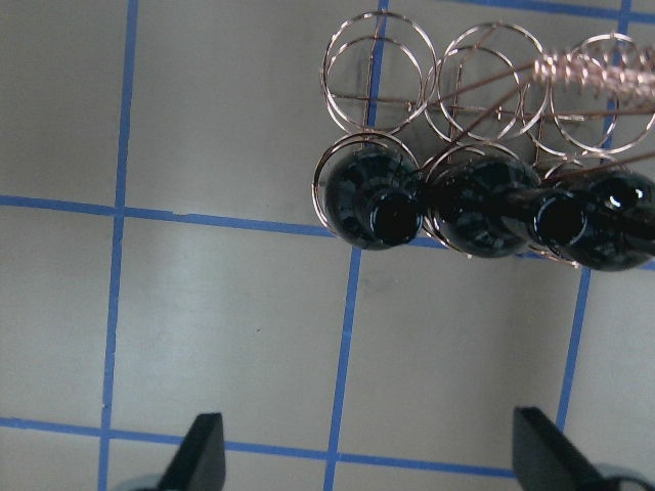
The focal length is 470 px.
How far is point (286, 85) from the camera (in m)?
0.463
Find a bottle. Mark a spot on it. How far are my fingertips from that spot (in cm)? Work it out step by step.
Where the fingertips would meet: pixel (365, 420), depth ≈ 16.0 cm
Bottle: pixel (374, 204), depth ≈ 23.3 cm
Ahead = object depth − fingertip depth = 23.3 − 16.0 = 7.3 cm
Right of the fingertips ≈ 0.9 cm
Down from the fingertips ≈ -7.9 cm
Straight-line distance = √(ahead² + right² + down²) = √(7.3² + 0.9² + (-7.9)²) = 10.8 cm
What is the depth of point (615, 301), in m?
0.487
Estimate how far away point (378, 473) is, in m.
0.508
